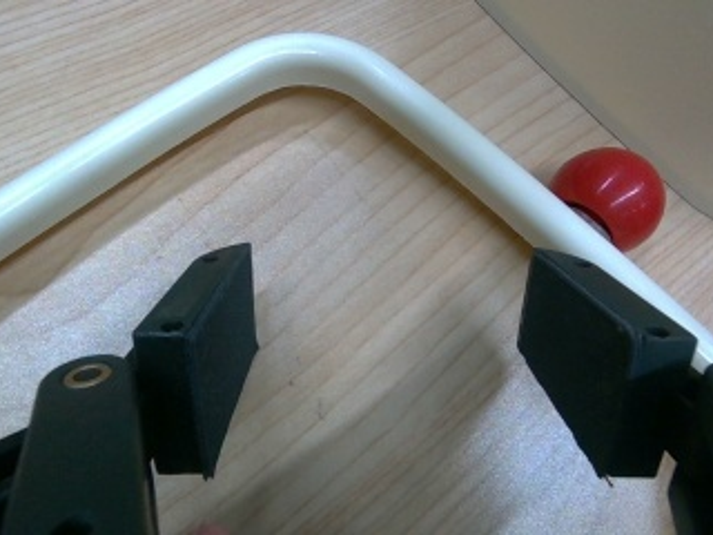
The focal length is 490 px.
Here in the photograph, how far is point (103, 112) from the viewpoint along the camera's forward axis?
12.0 centimetres

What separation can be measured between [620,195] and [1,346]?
0.447 feet

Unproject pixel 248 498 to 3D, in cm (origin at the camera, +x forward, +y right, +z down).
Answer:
(9.5, -2.1, 4.6)

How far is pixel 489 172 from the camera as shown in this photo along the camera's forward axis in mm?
108

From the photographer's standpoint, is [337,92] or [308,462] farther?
[337,92]

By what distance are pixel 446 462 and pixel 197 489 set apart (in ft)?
0.168

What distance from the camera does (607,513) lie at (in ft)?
0.337

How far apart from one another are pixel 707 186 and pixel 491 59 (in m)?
0.067

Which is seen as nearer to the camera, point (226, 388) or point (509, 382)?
point (226, 388)

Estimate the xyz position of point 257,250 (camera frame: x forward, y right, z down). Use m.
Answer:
(0.113, -0.023, -0.004)

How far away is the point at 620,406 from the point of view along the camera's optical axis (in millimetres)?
67

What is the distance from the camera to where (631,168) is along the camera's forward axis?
10.9 cm

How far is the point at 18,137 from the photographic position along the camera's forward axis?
0.377ft

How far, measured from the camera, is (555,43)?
139 mm

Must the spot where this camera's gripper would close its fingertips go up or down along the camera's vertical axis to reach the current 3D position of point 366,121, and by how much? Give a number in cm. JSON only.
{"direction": "up", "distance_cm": 4.6}

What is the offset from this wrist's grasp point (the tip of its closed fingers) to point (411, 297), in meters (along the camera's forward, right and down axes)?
(0.000, 0.006, -0.001)

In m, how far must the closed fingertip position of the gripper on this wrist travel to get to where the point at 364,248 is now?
0.013

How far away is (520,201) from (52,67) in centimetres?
12.2

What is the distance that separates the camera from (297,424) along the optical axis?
101 mm

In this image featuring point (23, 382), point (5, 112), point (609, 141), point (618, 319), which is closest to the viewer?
point (618, 319)

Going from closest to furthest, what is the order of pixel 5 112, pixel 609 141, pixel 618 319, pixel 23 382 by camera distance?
1. pixel 618 319
2. pixel 23 382
3. pixel 5 112
4. pixel 609 141

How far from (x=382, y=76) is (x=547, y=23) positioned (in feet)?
0.197

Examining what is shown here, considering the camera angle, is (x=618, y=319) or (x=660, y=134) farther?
(x=660, y=134)

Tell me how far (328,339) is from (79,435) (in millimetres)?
61

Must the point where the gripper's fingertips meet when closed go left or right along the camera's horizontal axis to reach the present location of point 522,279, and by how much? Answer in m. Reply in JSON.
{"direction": "right", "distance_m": 0.034}

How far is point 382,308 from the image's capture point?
0.112 metres

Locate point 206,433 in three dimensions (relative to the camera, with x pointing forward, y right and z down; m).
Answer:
(0.066, -0.021, 0.023)
